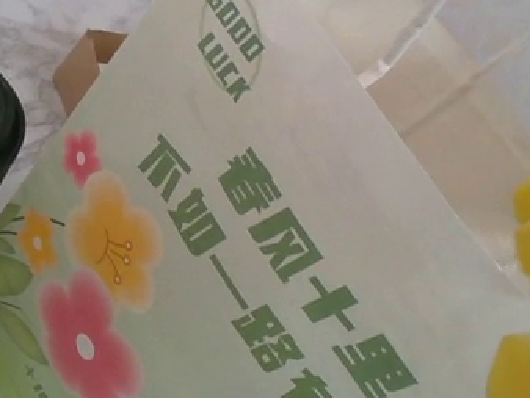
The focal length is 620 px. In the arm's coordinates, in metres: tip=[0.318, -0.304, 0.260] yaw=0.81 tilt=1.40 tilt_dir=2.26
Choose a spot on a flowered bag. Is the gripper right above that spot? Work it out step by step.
Flowered bag: at (239, 312)
Spot straight below the gripper: below the image
Offset right in the image ≈ 0.060 m
Offset up in the image ≈ 0.071 m
Image right, in the arm's axes = (cos(yaw), sin(yaw)) = (cos(0.81), sin(0.81)) = (0.689, 0.724)
Image up, in the arm's axes = (-sin(yaw), cos(yaw)) = (-0.724, 0.689)
Move = offset right * image right + offset up * image up = 0.060 * (0.689, 0.724) + 0.071 * (-0.724, 0.689) = (-0.010, 0.092) m
Target = tip + move = (0.318, -0.304) + (-0.010, 0.092) = (0.308, -0.212) m
Distance to move = sqrt((-0.010)^2 + 0.092^2) = 0.093 m
Lined up (within 0.02 m)? 0.093 >= 0.02, so no
